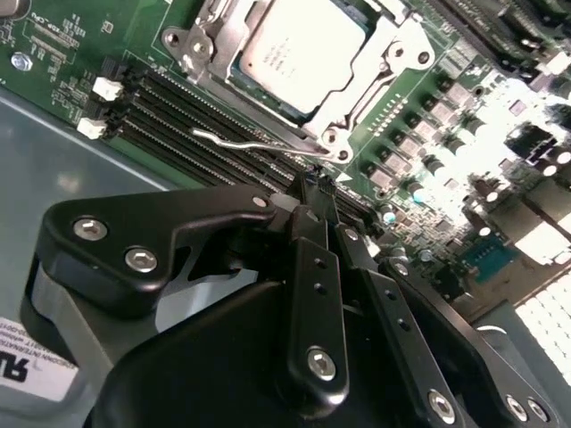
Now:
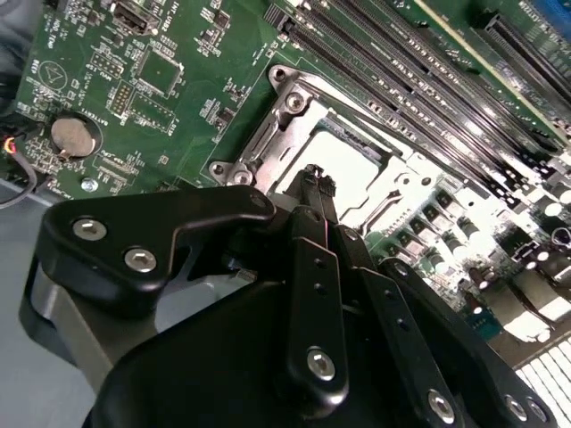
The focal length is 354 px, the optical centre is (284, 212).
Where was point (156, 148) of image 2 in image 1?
[97, 9]
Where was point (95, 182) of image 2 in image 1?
[29, 58]
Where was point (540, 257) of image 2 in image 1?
[560, 159]
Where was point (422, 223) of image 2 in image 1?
[419, 116]
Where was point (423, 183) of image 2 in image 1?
[420, 60]
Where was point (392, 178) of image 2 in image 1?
[382, 49]
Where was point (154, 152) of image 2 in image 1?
[95, 16]
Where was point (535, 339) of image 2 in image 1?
[553, 261]
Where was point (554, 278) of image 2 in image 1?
out of view
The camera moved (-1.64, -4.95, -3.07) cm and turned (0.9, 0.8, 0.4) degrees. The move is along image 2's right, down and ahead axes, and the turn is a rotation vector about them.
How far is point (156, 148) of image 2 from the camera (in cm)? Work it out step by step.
Match in image 1: (97, 9)
Lens distortion: small
Corrected for the turn = (97, 9) rotated by (-0.9, -0.8, -0.4) degrees = (91, 16)
Parallax in y = 16 - 148 = -132 px
Pixels from centre = 16 - 212 = -196 px
Depth = (focal length · move down - pixels from centre · move ahead) / parallax = (354 · (-4.95) - (-196) · (-3.07)) / (-132) = (-1752.3 - 601.72) / (-132) = -2354.02 / (-132) = 17.8 cm
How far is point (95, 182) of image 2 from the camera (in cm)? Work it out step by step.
Match in image 1: (29, 58)
Lens distortion: small
Corrected for the turn = (29, 58) rotated by (-0.9, -0.8, -0.4) degrees = (22, 65)
Parallax in y = 65 - 182 = -117 px
Pixels from centre = 65 - 212 = -147 px
Depth = (focal length · move down - pixels from centre · move ahead) / parallax = (354 · (-4.95) - (-147) · (-3.07)) / (-117) = (-1752.3 - 451.29) / (-117) = -2203.59 / (-117) = 18.8 cm
